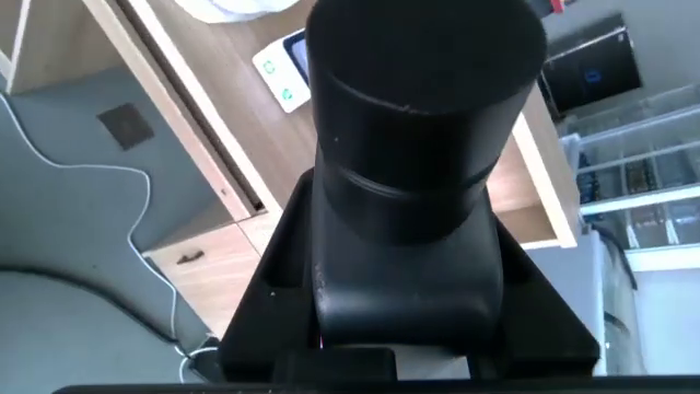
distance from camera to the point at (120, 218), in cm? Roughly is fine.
Around 100 cm
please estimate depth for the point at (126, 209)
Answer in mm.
Around 1013 mm
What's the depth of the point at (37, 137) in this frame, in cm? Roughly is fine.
Around 89 cm
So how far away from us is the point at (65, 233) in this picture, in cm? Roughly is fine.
Around 91 cm
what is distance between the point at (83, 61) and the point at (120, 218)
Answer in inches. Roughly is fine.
Around 18 in
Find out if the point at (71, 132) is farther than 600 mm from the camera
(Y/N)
Y
